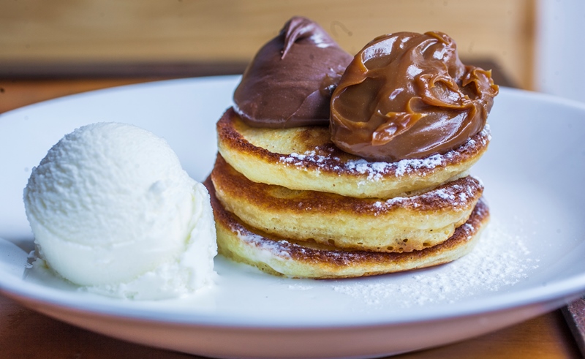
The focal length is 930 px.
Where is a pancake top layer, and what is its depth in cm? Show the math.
Location: (329, 154)
Opposite edges: (219, 139), (474, 161)
Span in the image = sqrt((474 - 219)**2 + (161 - 139)**2) = 256 px
Real span ~ 7.8 cm
Distance = focal length * real span / span in the image = 930 * 7.8 / 256 = 28.3 cm
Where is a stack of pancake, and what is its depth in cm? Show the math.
Location: (351, 155)
Opposite edges: (213, 201), (489, 109)
Span in the image = sqrt((489 - 213)**2 + (201 - 109)**2) = 291 px
Real span ~ 8.8 cm
Distance = focal length * real span / span in the image = 930 * 8.8 / 291 = 28.1 cm
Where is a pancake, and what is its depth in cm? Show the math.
Location: (332, 257)
Opposite edges: (218, 246), (468, 251)
Span in the image = sqrt((468 - 218)**2 + (251 - 246)**2) = 250 px
Real span ~ 7.6 cm
Distance = focal length * real span / span in the image = 930 * 7.6 / 250 = 28.3 cm
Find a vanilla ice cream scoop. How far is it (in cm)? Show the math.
Location: (121, 215)
Opposite edges: (42, 161), (211, 278)
Span in the image = sqrt((211 - 42)**2 + (278 - 161)**2) = 206 px
Real span ~ 5.8 cm
Distance = focal length * real span / span in the image = 930 * 5.8 / 206 = 26.2 cm
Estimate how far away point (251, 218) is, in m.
0.29
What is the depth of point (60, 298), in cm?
22.4
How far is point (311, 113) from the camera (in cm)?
28.7
